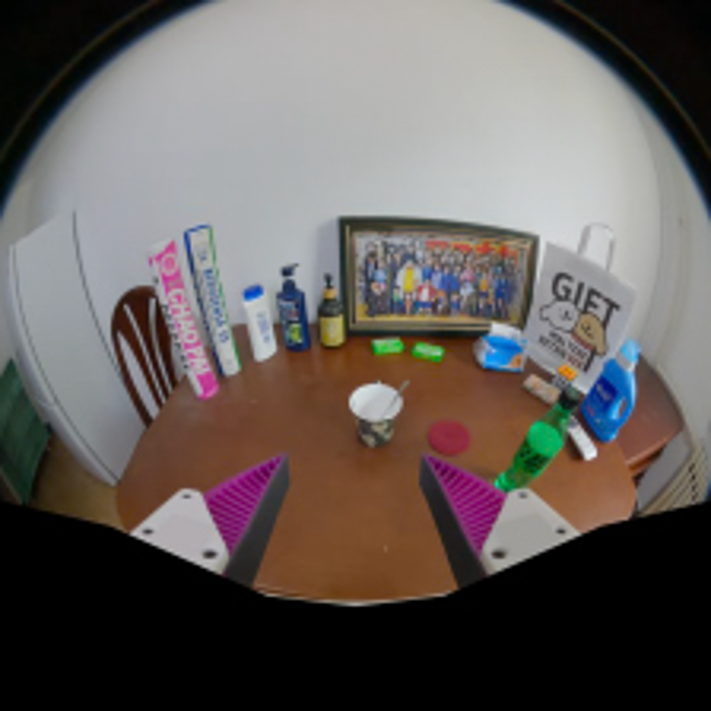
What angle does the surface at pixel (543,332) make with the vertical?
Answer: 4 deg
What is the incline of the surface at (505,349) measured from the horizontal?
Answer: 80 deg
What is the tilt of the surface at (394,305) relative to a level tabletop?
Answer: 79 deg
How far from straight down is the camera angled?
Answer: 54 deg
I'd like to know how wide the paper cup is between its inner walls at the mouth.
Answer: 8.4 centimetres
